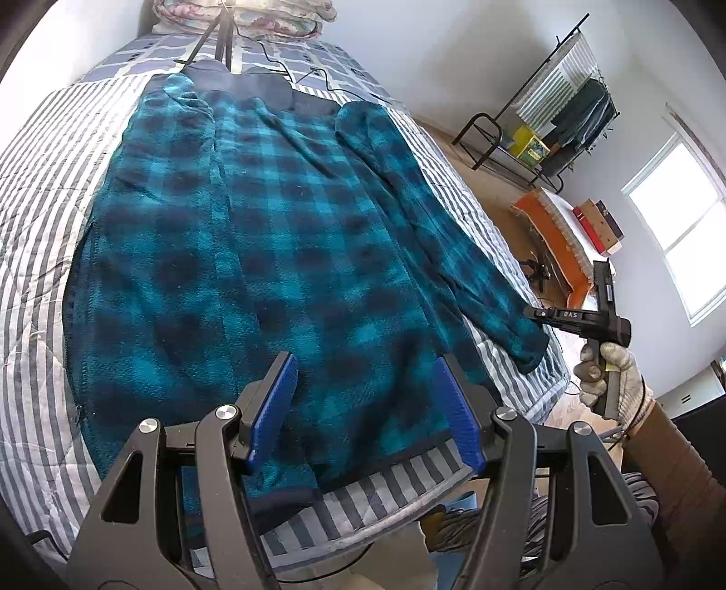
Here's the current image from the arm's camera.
Comparing the point at (x=372, y=426) with the point at (x=551, y=114), the object at greater depth is the point at (x=551, y=114).
From the lens, the point at (x=155, y=340) is about 14.7 cm away.
Going straight from the point at (x=203, y=457) to the point at (x=155, y=340) covers 13.4 cm.
Measured from the camera, the point at (x=203, y=457) is 5.5 cm away.
